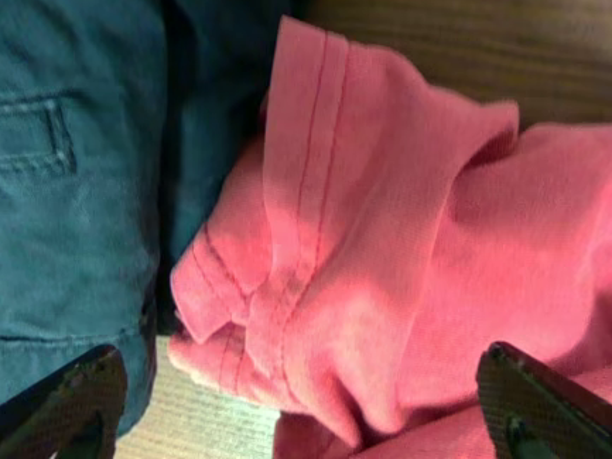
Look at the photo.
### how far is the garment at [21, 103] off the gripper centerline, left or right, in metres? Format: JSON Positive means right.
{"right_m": -0.06}

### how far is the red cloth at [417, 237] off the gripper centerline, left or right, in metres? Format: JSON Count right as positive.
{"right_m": 0.03}

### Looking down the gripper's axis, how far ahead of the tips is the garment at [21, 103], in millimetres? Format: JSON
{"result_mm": 22}

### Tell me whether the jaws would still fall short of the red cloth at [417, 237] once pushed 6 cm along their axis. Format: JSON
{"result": false}

